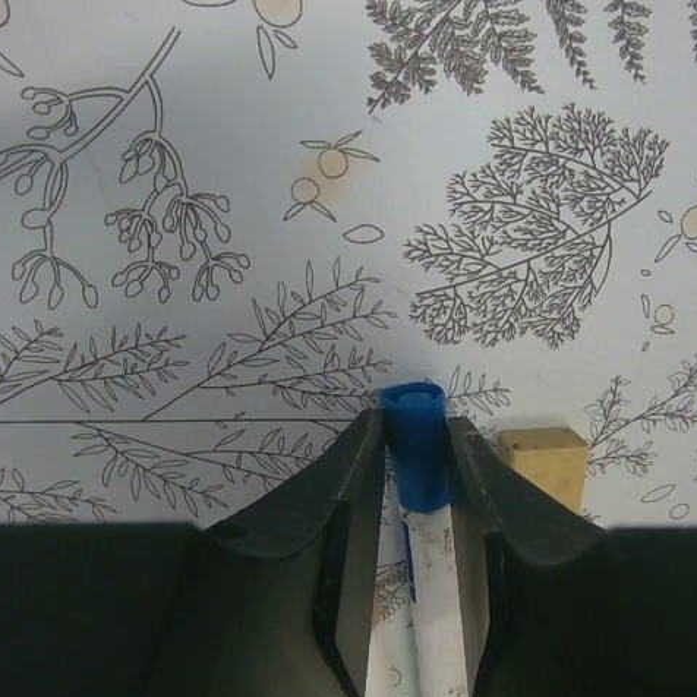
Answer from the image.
Is the fingertip distance to the tan block @ column 546, row 454 shorter than 2 centimetres?
No

How far must the fingertips go to be at the blue cap @ column 413, row 406? Write numbers in words.
One centimetre

